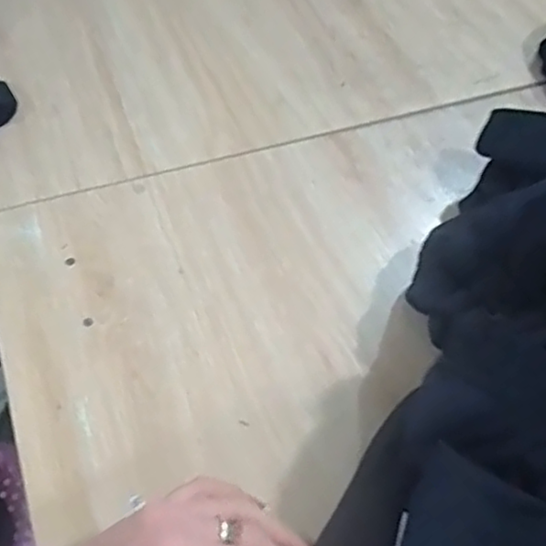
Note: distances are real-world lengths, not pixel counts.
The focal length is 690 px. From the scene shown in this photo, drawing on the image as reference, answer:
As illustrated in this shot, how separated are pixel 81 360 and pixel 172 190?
19.8cm

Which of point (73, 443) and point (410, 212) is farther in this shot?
point (410, 212)

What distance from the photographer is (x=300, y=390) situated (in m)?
0.550

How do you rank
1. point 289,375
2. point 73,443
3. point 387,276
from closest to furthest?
point 73,443 → point 289,375 → point 387,276

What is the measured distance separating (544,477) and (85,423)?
31.8 centimetres

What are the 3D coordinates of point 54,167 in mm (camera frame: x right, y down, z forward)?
(-212, -103, 659)

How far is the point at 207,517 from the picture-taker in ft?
1.044

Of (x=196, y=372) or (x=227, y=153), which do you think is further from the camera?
(x=227, y=153)

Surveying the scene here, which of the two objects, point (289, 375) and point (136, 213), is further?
point (136, 213)

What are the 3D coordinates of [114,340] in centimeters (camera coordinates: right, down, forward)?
(-12.9, 5.5, 56.1)

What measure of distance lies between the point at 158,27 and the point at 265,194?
273 mm

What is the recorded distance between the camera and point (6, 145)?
2.215 ft

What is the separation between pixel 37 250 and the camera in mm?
605

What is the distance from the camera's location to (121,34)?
0.779m

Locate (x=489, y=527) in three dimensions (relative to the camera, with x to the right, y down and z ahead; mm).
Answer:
(101, 118, 332)

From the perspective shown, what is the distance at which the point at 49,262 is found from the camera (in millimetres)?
597

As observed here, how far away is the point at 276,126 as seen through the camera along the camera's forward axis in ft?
2.350

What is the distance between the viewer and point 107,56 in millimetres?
749

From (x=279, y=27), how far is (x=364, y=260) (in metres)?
0.334

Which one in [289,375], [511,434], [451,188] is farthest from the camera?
[451,188]

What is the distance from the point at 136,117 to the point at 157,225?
0.138m

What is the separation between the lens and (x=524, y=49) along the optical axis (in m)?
0.827

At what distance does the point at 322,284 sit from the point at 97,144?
10.60 inches
